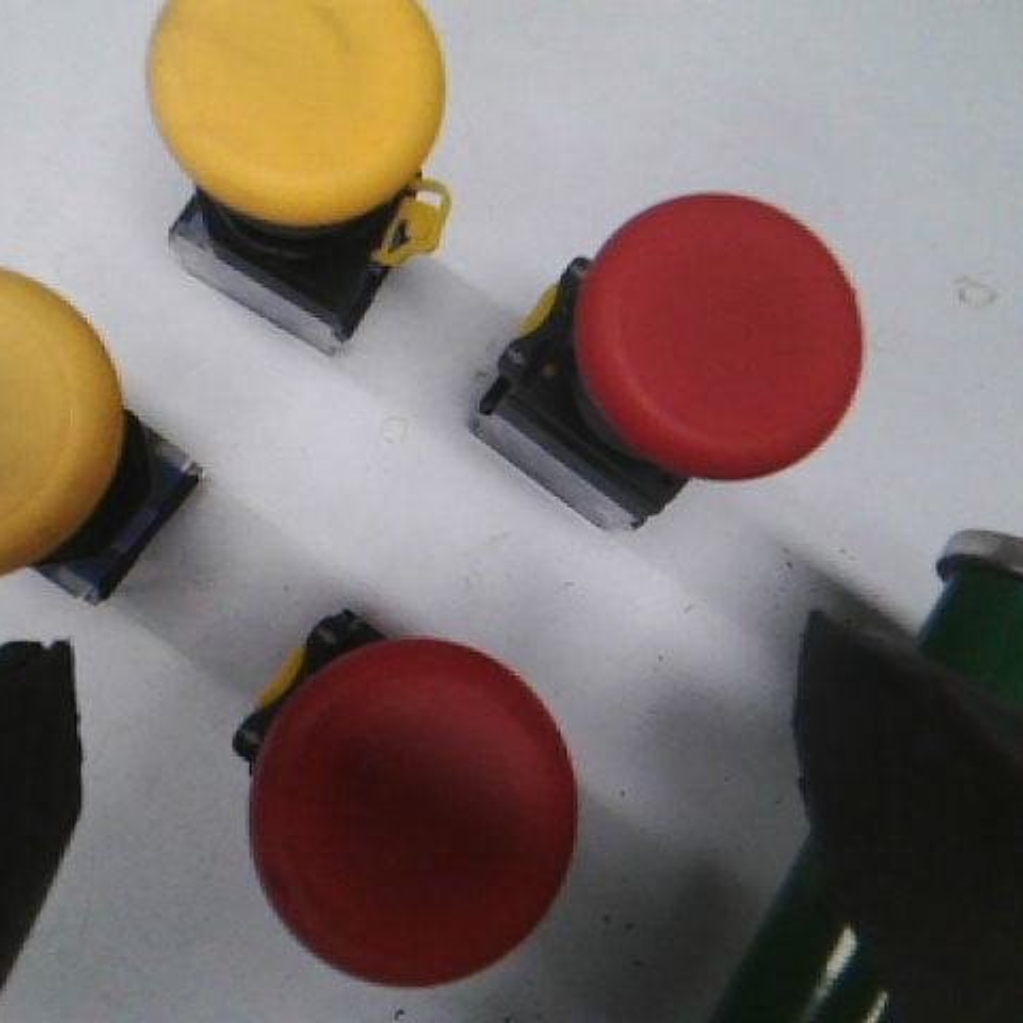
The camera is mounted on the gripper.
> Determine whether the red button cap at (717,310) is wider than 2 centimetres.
yes
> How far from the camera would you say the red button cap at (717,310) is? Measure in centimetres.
13.5 centimetres
